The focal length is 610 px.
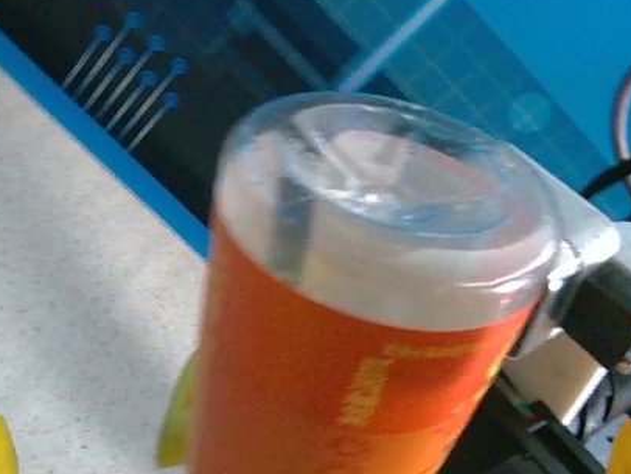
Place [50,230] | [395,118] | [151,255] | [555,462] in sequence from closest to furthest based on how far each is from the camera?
[395,118], [555,462], [50,230], [151,255]

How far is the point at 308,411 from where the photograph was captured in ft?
0.30

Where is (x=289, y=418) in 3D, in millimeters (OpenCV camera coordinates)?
(-4, 28, 94)

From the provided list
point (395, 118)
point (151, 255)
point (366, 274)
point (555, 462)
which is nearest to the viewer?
point (366, 274)

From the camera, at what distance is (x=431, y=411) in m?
0.09

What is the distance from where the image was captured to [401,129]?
4.16 inches

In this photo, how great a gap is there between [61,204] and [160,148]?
0.552ft

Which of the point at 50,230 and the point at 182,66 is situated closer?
the point at 50,230

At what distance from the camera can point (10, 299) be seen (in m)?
0.51

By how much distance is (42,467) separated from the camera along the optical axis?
442mm

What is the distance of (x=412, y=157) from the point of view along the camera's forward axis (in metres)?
0.10

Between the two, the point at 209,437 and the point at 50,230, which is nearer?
the point at 209,437

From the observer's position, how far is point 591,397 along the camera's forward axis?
0.21 meters

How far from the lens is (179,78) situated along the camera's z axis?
0.70 m

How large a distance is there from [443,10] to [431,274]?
59.2 cm

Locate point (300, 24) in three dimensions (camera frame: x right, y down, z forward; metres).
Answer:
(-0.016, -0.229, 0.646)

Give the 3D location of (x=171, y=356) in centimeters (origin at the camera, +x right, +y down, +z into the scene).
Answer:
(-14.2, 11.8, 59.8)

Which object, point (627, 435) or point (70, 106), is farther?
point (70, 106)

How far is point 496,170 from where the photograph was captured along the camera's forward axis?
0.334 ft

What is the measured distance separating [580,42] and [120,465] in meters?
0.58

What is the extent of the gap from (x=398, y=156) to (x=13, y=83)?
2.293 ft

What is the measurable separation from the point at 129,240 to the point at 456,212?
609 millimetres

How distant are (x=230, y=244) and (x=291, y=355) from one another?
0.02 metres
